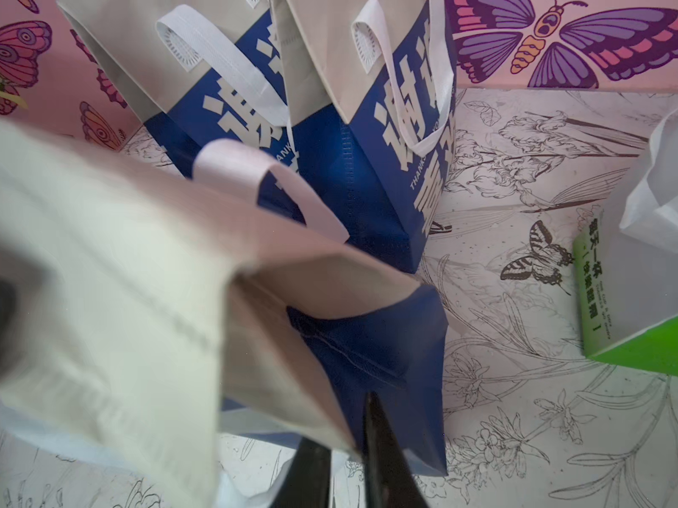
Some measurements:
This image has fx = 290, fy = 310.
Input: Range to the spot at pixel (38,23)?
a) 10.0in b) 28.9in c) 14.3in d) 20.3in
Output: d
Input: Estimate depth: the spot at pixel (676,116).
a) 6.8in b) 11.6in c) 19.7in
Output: a
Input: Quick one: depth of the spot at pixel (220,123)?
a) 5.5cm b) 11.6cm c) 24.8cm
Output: c
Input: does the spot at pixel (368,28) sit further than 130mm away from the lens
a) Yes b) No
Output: a
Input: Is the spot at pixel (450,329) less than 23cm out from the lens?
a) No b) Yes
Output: a
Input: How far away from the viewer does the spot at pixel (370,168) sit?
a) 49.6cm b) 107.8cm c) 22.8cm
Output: c
